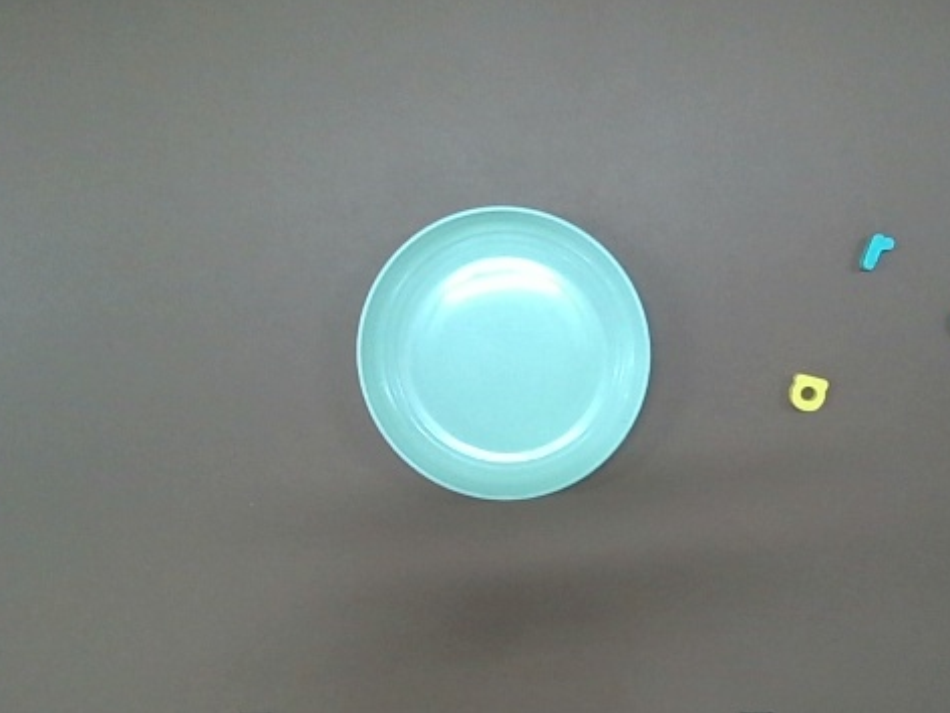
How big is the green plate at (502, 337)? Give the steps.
Physical size ≈ 19.7 cm
Edges: (357, 353), (649, 353)
Size in pixels = 649 - 357 = 292 px
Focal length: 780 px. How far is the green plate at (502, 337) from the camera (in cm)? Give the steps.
Depth = focal length * physical size / size in pixels = 780 * 19.7 / 292 = 52.6 cm
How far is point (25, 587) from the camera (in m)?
0.57
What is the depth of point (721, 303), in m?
0.55
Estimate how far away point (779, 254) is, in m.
0.55
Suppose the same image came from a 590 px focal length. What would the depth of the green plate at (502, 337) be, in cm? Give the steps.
Depth = focal length * physical size / size in pixels = 590 * 19.7 / 292 = 39.8 cm
